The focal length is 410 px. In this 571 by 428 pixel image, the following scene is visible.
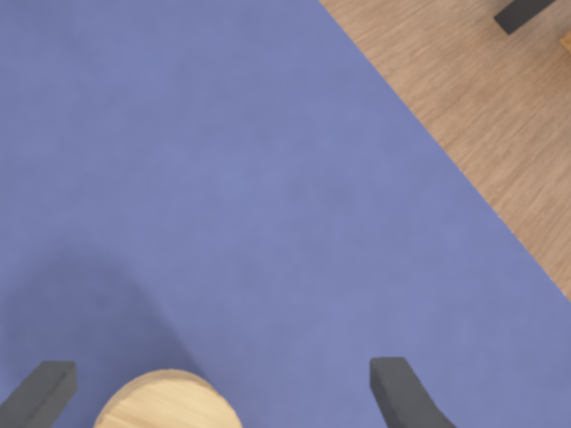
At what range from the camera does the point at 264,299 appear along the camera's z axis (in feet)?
0.59

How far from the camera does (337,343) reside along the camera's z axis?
7.39 inches

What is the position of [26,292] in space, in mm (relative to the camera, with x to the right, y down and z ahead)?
(-97, 30, 152)

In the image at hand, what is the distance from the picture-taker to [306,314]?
18.6 centimetres

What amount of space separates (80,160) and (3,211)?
0.113 ft

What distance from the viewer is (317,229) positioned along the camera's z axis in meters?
0.20

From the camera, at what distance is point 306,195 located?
0.20 m

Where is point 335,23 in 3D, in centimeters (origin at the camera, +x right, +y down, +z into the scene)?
(2.8, -10.9, 22.9)

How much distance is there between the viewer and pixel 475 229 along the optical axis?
22.7cm

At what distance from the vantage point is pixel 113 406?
0.13 meters

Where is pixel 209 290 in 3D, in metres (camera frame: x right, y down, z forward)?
(-0.032, 0.032, 0.174)

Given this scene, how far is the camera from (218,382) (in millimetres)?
168

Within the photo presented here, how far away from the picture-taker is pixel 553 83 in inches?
53.93
